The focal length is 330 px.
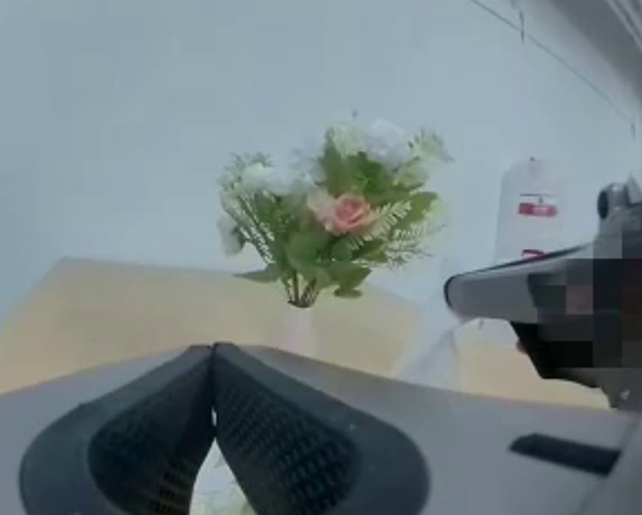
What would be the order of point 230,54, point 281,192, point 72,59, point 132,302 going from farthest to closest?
point 230,54 > point 72,59 > point 132,302 > point 281,192

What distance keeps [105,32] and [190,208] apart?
0.631 metres

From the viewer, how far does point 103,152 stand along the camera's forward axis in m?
0.805

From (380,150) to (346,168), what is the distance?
0.039 metres

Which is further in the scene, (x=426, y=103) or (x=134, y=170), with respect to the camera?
(x=426, y=103)

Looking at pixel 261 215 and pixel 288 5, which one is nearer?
pixel 261 215

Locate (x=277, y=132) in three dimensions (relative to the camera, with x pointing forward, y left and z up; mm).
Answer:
(1067, 132, 413)

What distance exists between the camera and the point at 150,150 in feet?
2.867

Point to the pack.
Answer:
(219, 509)

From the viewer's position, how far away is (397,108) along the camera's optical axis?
4.293 feet

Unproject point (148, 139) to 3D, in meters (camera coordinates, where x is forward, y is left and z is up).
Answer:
(0.863, 0.504, 0.347)

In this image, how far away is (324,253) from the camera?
0.378 m

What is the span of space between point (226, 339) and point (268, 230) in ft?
0.875

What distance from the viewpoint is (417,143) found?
0.276 metres

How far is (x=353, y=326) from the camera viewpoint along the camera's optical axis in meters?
0.766

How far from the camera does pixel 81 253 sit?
2.730 ft

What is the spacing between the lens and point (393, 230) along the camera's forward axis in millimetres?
368

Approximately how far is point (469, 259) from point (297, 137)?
1.071 metres
